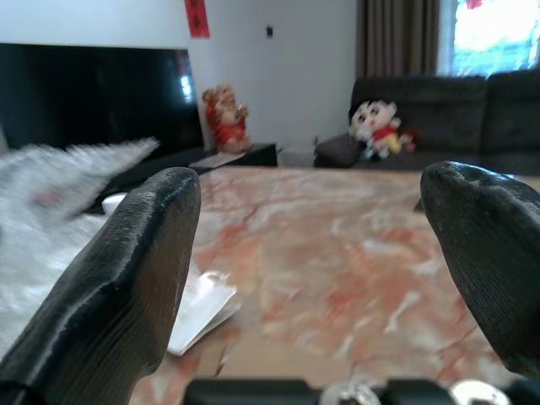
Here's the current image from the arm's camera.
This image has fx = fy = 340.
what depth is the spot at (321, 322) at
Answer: ~35.7 cm
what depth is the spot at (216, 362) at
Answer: ~30.6 cm
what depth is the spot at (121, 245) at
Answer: ~6.0 cm
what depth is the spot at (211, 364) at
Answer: ~30.7 cm
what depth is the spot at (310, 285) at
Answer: ~42.4 cm
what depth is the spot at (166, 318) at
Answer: ~7.5 cm
